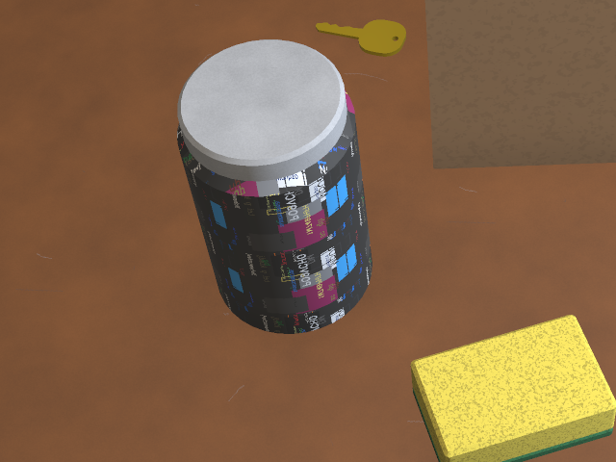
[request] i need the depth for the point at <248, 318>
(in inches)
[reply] 27.7 in
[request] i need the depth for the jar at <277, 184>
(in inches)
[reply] 23.9 in
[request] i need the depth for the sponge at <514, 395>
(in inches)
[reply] 25.2 in
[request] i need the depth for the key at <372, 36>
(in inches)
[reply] 32.7 in
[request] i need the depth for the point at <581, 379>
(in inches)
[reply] 25.2 in
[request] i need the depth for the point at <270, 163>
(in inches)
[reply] 23.5 in
